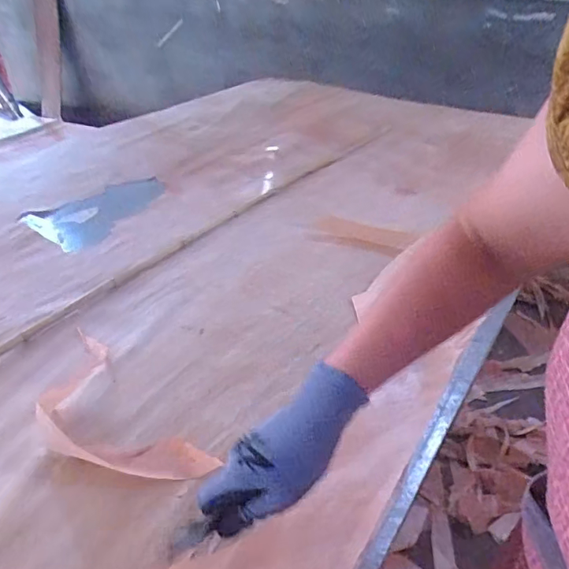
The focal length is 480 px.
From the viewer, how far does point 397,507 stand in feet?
1.659

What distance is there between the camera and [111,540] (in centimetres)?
45.2

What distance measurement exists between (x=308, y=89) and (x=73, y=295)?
4.345ft

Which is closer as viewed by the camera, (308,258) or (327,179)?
(308,258)

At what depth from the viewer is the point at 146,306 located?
2.465ft

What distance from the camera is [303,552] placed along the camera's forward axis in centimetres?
45.1

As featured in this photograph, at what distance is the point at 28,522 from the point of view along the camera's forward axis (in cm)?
46.9

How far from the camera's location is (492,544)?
3.845ft

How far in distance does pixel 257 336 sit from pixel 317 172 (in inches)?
24.60

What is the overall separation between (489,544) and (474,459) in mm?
227

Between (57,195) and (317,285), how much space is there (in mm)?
685

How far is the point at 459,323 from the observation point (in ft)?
1.425

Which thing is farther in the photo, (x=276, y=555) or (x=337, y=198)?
(x=337, y=198)

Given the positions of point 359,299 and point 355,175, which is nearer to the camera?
point 359,299

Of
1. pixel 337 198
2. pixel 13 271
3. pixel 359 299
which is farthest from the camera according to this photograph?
pixel 337 198

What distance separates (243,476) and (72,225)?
703 millimetres

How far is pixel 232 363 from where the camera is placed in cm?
63.8

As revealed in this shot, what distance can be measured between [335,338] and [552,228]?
1.162ft

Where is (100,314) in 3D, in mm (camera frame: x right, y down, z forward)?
(-280, 45, 733)

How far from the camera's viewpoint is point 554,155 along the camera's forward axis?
0.921 ft

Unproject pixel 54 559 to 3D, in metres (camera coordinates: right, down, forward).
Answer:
(-0.209, 0.250, 0.437)

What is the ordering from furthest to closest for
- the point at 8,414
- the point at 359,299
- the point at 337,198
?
the point at 337,198, the point at 359,299, the point at 8,414

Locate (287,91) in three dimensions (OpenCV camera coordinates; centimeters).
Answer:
(1.0, -70.6, 176.3)
